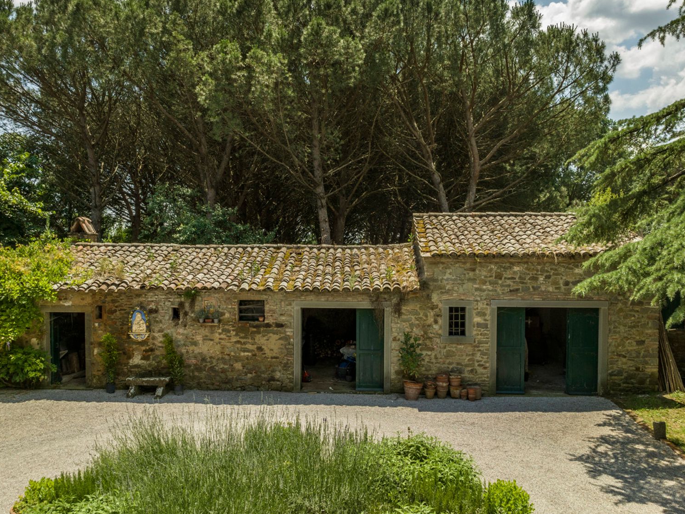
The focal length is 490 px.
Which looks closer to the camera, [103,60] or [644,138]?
[644,138]

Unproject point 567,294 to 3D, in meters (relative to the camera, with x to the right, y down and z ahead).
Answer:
(5.22, 0.86, 11.45)

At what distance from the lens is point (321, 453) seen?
6.38m

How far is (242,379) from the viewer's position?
39.2ft

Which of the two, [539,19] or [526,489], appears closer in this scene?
[526,489]

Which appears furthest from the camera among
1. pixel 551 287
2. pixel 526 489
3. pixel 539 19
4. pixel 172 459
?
pixel 539 19

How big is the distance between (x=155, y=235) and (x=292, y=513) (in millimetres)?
17562

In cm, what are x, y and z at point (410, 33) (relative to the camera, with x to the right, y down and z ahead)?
(235, -771, 1676)

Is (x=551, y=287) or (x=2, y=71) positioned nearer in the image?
(x=551, y=287)

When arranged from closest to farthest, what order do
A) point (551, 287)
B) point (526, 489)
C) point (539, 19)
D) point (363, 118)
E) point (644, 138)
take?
point (526, 489) < point (644, 138) < point (551, 287) < point (539, 19) < point (363, 118)

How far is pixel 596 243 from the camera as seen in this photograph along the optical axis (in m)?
11.4

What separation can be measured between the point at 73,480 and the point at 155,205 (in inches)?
537

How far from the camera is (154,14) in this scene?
1652 cm

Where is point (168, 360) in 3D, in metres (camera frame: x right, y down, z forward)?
(-4.21, 2.49, 11.77)

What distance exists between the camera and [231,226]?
18.5 metres

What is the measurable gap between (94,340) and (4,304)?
2149mm

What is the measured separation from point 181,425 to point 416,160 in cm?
1425

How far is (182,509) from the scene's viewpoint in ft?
16.9

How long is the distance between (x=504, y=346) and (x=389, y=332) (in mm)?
2818

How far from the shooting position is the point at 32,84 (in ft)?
61.4

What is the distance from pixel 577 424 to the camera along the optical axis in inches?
388

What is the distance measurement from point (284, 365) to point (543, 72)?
13.6 metres

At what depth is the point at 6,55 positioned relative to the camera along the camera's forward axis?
1758cm
